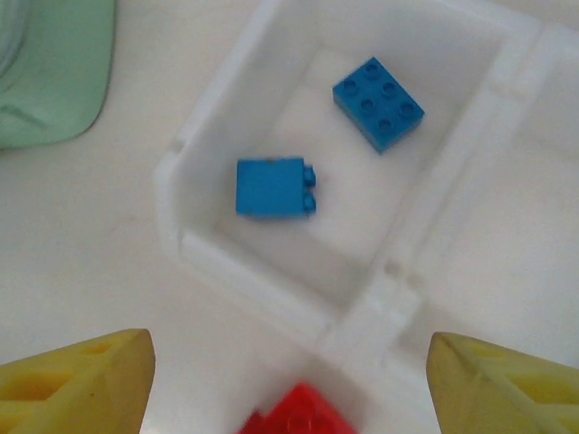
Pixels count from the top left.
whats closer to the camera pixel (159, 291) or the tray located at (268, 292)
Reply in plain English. From the camera's viewpoint, the closer of pixel (159, 291) and the tray located at (268, 292) is the tray located at (268, 292).
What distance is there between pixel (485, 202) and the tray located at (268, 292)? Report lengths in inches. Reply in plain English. The distance from pixel (485, 202) to the tray located at (268, 292) is 5 inches.
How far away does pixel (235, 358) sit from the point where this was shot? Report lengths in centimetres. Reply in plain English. Relative to the camera, pixel (235, 358) sits at a depth of 24 centimetres.
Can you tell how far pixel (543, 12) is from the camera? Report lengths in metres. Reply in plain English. The depth of pixel (543, 12) is 0.24 metres.
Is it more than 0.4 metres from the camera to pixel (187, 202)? no
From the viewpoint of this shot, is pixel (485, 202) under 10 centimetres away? no
